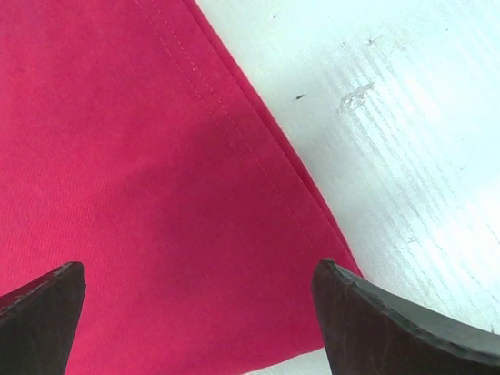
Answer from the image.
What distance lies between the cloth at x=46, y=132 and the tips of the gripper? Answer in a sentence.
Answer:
The gap is 13 centimeters.
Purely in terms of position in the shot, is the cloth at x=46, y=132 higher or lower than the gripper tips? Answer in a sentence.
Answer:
In the shot, the cloth at x=46, y=132 appears higher than the gripper tips.
